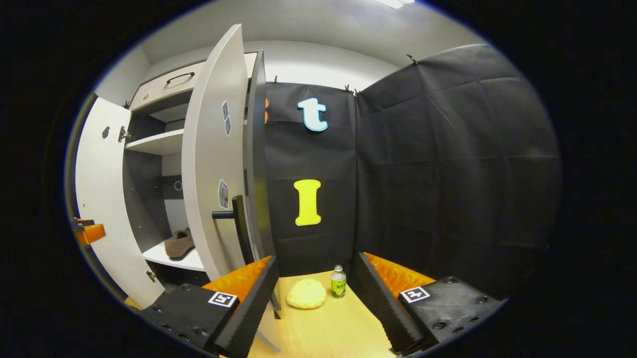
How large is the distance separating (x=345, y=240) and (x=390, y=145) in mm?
841

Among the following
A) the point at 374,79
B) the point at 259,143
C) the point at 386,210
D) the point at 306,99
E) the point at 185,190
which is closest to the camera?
the point at 185,190

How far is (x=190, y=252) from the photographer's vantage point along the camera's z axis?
0.412 meters

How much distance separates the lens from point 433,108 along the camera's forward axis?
569mm

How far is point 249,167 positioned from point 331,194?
832mm

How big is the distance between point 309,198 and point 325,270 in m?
0.672

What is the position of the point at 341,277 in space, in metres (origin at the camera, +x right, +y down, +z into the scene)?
(0.104, 0.489, 0.605)

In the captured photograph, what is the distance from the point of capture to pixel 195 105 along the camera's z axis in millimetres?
119

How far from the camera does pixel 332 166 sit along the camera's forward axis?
1146 millimetres

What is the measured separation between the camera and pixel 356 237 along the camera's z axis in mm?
1195

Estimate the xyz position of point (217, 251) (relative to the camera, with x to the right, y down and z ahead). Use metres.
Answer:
(-0.114, 0.093, 0.148)

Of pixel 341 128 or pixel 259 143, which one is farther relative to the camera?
pixel 341 128

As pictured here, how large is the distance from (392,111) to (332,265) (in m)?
1.296

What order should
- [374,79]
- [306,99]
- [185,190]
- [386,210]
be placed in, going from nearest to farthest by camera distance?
[185,190]
[386,210]
[306,99]
[374,79]

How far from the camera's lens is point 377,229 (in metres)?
1.020

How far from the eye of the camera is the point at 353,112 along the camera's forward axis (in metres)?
1.221

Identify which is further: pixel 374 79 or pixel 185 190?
pixel 374 79

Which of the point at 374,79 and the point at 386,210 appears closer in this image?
the point at 386,210

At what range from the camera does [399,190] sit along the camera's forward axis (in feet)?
2.758

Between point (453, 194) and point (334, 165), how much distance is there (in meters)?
0.795

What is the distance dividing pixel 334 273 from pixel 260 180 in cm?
54.7

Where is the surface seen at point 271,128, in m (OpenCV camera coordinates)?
(-0.301, -0.371, 1.003)

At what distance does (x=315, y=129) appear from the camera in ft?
3.579
